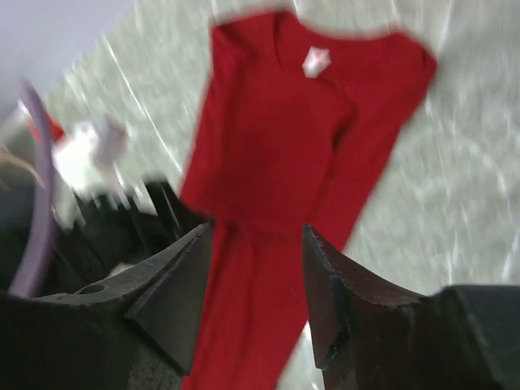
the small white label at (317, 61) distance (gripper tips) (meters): 0.297
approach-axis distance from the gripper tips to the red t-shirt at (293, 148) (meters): 0.208
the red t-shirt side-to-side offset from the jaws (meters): 0.036 right
